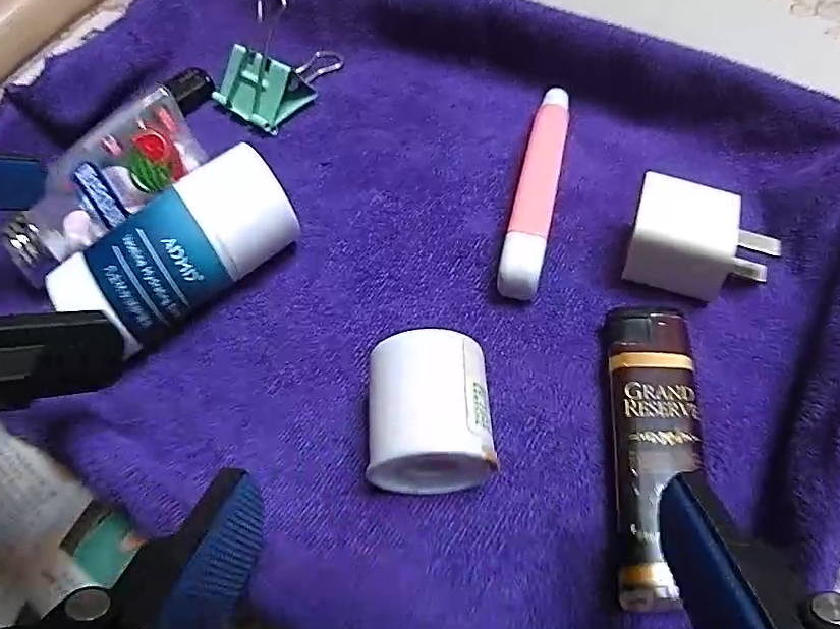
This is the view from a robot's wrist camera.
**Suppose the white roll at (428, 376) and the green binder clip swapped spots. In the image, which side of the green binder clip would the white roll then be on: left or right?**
left

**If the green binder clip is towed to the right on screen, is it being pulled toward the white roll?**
yes

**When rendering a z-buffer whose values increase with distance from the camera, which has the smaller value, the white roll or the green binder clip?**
the white roll

